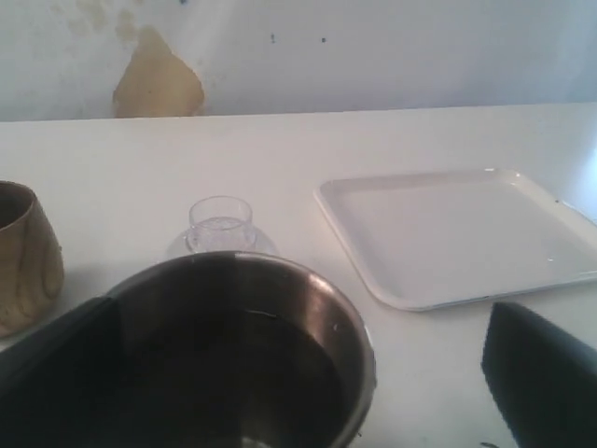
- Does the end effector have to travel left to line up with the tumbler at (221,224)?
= yep
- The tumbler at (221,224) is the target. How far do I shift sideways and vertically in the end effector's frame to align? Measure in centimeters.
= 5.0 to the left and 4.2 down
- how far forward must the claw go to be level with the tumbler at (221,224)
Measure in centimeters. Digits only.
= 16.6
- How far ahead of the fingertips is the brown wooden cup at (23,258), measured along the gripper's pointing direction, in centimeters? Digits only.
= 13.5
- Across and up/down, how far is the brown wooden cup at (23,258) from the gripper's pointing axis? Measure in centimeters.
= 15.7 to the left and 4.9 down
